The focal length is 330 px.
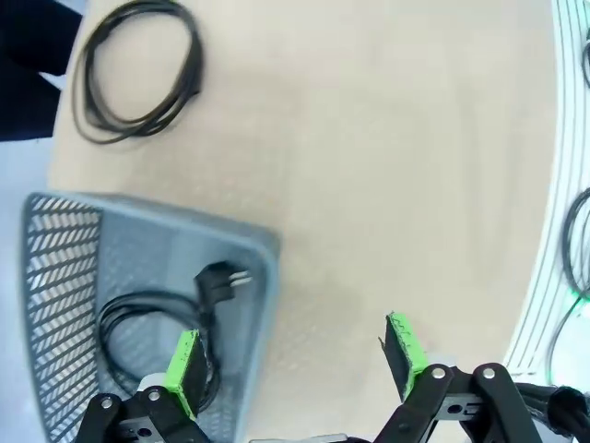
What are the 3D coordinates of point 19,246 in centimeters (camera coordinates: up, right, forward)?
(-1.7, -23.0, 21.1)

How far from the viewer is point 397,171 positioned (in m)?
0.313

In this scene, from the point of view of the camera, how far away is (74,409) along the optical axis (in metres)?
0.304

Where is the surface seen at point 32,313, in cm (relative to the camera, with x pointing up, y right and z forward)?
(-8.0, -24.1, 23.3)

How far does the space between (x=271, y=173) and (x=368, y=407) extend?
288 mm

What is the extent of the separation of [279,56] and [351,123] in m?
0.098

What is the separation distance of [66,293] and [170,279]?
116 mm

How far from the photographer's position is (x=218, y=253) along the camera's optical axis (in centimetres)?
32.8

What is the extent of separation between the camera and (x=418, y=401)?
0.259 ft

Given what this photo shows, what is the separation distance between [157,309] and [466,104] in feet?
1.295

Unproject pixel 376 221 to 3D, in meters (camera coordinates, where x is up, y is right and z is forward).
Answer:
(0.005, 0.081, 0.320)

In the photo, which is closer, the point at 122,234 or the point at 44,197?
the point at 44,197

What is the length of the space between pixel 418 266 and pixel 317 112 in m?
0.184

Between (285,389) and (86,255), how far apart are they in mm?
266

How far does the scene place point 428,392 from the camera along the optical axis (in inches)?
3.24

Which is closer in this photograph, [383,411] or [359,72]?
[359,72]

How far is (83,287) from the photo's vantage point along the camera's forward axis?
31.3cm

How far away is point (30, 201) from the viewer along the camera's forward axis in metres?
0.212

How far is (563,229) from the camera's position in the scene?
450mm

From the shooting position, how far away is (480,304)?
32.6cm

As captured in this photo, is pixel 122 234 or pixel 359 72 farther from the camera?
pixel 122 234
